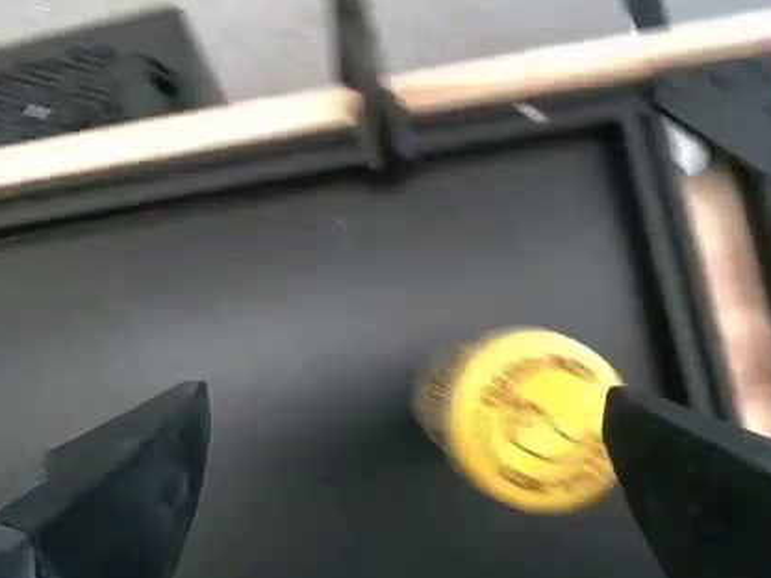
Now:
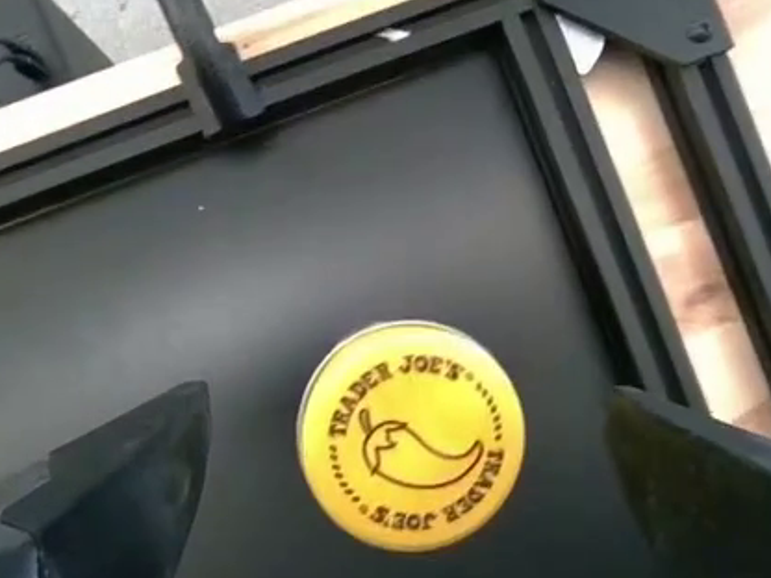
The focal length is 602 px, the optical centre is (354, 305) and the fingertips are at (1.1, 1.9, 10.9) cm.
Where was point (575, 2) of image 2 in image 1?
[685, 112]
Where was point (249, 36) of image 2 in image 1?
[414, 92]
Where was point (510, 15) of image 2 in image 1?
[630, 114]
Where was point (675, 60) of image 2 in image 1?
[760, 169]
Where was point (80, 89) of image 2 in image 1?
[254, 112]
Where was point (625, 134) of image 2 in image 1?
[709, 226]
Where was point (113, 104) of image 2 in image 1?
[287, 131]
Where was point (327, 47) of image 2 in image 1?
[476, 113]
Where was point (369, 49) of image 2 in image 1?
[511, 122]
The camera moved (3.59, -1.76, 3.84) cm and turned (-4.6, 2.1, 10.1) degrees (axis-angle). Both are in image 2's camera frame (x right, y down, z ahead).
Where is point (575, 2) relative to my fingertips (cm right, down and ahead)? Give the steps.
Match in image 1: (685, 112)
Lens distortion: small
With the camera's turn undone = (685, 112) rotated by (4.6, -2.1, -10.1) degrees = (624, 7)
Disparity in x = 624 - 575 = 49 px
Pixels from centre = 624 - 354 = 270 px
Depth = (focal length * move right - pixels from centre * move ahead) / disparity = (602 * 3.59 - 270 * 3.84) / 49 = (2161.18 - 1036.8) / 49 = 1124.38 / 49 = 22.9 cm
Right of the camera ≈ 8.5 cm
Down from the camera ≈ -11.7 cm
From the fingertips = (right, down, depth) - fingertips = (8.5, -11.7, 22.9) - (1.1, 1.9, 10.9) = (7.4, -13.6, 12.0) cm
Between the fingers? no
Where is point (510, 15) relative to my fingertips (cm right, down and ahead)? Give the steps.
Match in image 1: (630, 114)
Lens distortion: small
With the camera's turn undone = (630, 114) rotated by (4.6, -2.1, -10.1) degrees = (570, 18)
Disparity in x = 570 - 510 = 60 px
Pixels from centre = 570 - 354 = 216 px
Depth = (focal length * move right - pixels from centre * move ahead) / disparity = (602 * 3.59 - 216 * 3.84) / 60 = (2161.18 - 829.44) / 60 = 1331.74 / 60 = 22.2 cm
Right of the camera = (x - centre x) * depth / focal length = (510 - 354) * 22.2 / 602 = 5.8 cm
Down from the camera = (y - centre y) * depth / focal length = (15 - 305) * 22.2 / 602 = -10.7 cm
From the fingertips = (right, down, depth) - fingertips = (5.8, -10.7, 22.2) - (1.1, 1.9, 10.9) = (4.7, -12.6, 11.3) cm
Between the fingers? no
